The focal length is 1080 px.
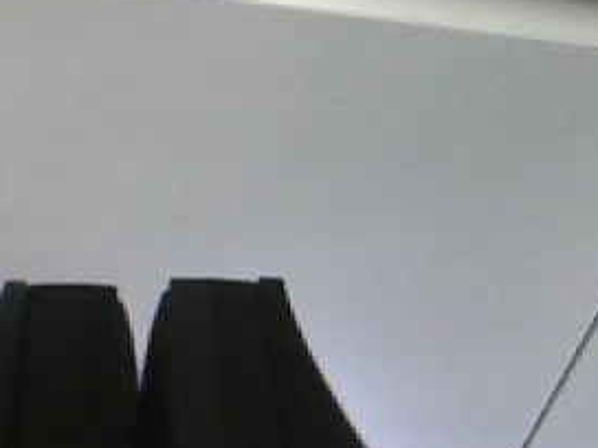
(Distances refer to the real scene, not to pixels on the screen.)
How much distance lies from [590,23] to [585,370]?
174mm

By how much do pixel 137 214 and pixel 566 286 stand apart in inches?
6.77

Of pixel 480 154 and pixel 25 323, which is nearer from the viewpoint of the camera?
pixel 25 323

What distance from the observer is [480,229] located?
0.414 m

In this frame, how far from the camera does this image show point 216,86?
34.5 cm

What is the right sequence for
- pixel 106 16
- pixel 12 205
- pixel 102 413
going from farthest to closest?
pixel 12 205 > pixel 106 16 > pixel 102 413

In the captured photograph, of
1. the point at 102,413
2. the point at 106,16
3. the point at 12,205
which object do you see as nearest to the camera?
the point at 102,413

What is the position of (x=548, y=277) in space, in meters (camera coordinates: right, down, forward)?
(0.094, 0.019, 0.440)

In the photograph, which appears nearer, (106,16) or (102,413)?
(102,413)

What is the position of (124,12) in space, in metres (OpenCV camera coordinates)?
(-0.051, -0.063, 0.316)

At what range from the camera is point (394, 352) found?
1.491 ft

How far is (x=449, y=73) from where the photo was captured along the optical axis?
35.9 centimetres

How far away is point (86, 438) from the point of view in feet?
0.286

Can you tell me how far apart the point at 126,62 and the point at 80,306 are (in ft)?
0.782

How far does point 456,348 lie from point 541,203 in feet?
0.257

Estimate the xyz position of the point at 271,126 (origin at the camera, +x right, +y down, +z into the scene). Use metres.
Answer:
(-0.009, -0.032, 0.361)

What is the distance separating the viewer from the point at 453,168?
390 millimetres

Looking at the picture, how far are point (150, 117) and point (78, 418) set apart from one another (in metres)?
0.268

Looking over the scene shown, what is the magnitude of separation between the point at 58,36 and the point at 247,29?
0.058 metres

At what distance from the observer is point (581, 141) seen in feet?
1.287

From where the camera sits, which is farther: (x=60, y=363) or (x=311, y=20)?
(x=311, y=20)

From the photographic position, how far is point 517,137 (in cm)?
38.5

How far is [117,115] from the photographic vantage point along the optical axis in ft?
1.140
